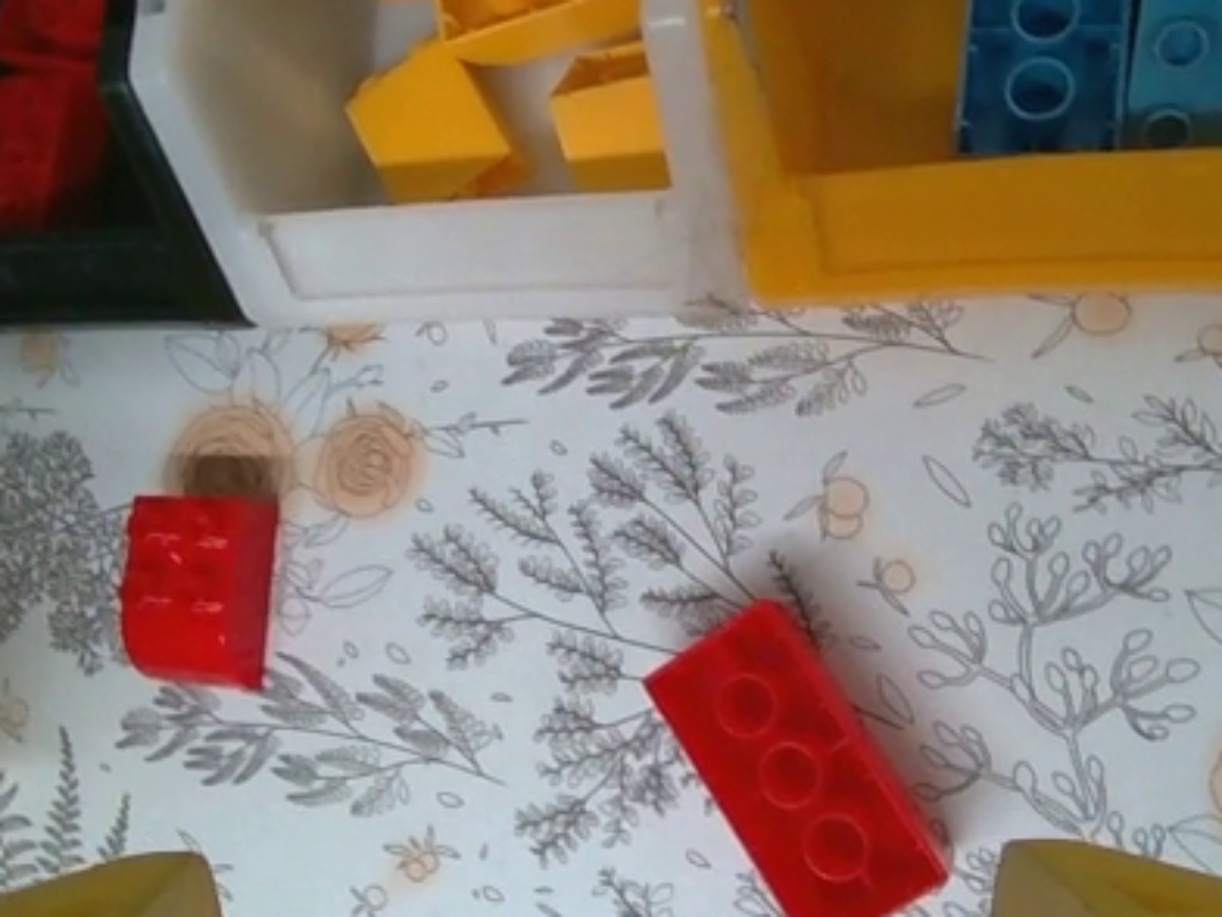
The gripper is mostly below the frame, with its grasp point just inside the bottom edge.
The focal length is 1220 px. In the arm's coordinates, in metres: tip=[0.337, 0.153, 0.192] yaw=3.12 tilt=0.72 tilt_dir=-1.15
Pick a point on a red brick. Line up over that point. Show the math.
Red brick: at (793, 781)
Spot straight below the gripper: (877, 765)
Gap right in the image ~ -0.016 m
Gap up in the image ~ -0.003 m
Image right, in the arm's axes = (cos(yaw), sin(yaw)) = (cos(3.12), sin(3.12)) = (-1.000, 0.022)
Image up, in the arm's axes = (-sin(yaw), cos(yaw)) = (-0.022, -1.000)
Move = gap right * image right + gap up * image up = -0.016 * (-1.000, 0.022) + (-0.003) * (-0.022, -1.000) = (0.016, 0.003) m
New position = tip + move = (0.337, 0.153) + (0.016, 0.003) = (0.353, 0.156) m
Distance to move = sqrt(0.016**2 + 0.003**2) = 0.016 m
Lined up before the move (within 0.02 m)? 0.016 < 0.02, so yes
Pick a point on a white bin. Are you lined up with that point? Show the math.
White bin: at (459, 260)
Spot straight below the gripper: (877, 765)
Gap right in the image ~ -0.080 m
Gap up in the image ~ 0.106 m
Image right, in the arm's axes = (cos(yaw), sin(yaw)) = (cos(3.12), sin(3.12)) = (-1.000, 0.022)
Image up, in the arm's axes = (-sin(yaw), cos(yaw)) = (-0.022, -1.000)
Move = gap right * image right + gap up * image up = -0.080 * (-1.000, 0.022) + 0.106 * (-0.022, -1.000) = (0.078, -0.108) m
New position = tip + move = (0.337, 0.153) + (0.078, -0.108) = (0.415, 0.045) m
Distance to move = sqrt(0.078**2 + (-0.108)**2) = 0.133 m
Lined up (within 0.02 m)? 0.133 >= 0.02, so no
